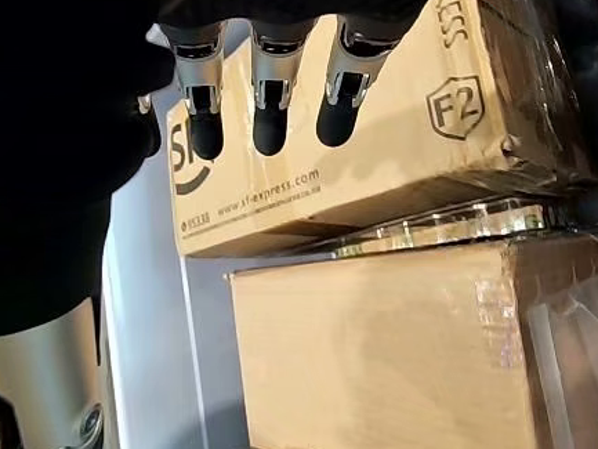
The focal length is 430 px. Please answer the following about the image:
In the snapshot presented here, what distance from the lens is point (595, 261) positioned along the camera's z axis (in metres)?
0.362

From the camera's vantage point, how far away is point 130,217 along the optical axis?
477 millimetres

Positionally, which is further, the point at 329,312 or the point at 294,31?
the point at 329,312

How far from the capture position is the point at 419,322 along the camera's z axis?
0.323m

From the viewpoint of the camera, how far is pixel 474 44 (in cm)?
26.0

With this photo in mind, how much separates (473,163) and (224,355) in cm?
37.8

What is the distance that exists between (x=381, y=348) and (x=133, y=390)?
0.284 meters

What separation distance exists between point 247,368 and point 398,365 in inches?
7.35

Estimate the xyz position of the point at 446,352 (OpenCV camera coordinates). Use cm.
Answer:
(9.7, 8.6, 31.0)

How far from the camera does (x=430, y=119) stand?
0.273m

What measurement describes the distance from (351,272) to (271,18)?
29.4 centimetres

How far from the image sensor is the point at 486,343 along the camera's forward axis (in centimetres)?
29.2

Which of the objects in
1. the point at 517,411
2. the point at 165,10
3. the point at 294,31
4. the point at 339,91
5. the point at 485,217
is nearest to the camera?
the point at 165,10

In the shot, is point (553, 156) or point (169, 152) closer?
point (553, 156)

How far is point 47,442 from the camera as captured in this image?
0.076 metres

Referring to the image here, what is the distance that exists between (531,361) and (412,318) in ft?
0.240

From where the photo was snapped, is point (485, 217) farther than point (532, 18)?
Yes

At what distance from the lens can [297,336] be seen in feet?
1.346

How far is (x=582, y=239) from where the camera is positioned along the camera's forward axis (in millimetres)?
354

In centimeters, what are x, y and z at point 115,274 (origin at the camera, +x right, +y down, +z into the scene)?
(-20.3, 5.5, 46.1)

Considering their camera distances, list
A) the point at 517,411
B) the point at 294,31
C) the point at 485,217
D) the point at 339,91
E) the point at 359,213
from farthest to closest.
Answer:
the point at 485,217, the point at 359,213, the point at 517,411, the point at 339,91, the point at 294,31

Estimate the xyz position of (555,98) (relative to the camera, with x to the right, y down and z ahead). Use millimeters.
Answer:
(187, -93, 353)

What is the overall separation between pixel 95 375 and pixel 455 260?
0.867 feet
